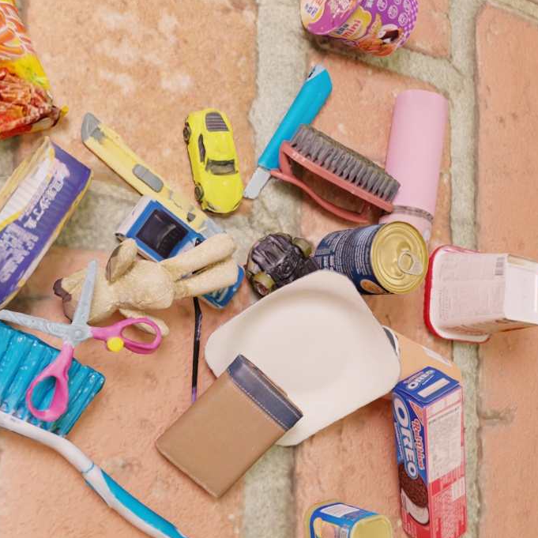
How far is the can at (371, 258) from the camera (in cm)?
77.6
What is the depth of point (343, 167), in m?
0.75
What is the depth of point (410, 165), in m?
0.83
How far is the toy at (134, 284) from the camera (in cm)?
63.8
